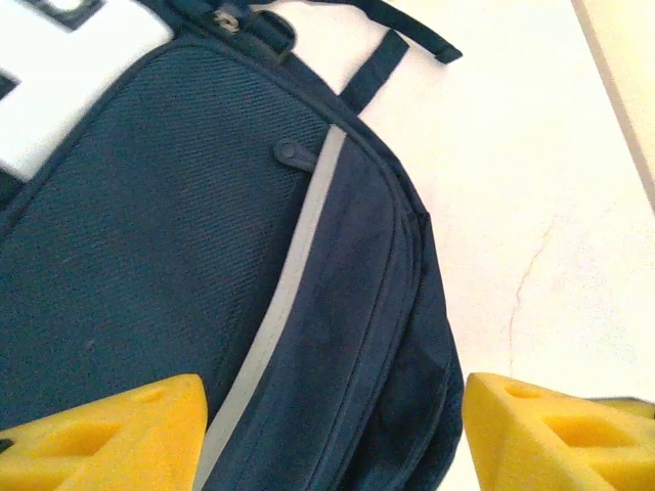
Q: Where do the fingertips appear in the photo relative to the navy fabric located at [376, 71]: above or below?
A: below
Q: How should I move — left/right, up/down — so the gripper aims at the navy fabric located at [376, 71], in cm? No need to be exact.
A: right: 4 cm, up: 6 cm
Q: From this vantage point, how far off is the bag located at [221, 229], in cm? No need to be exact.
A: 18 cm
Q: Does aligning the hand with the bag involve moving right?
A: no
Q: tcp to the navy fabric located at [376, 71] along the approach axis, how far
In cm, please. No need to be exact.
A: 31 cm
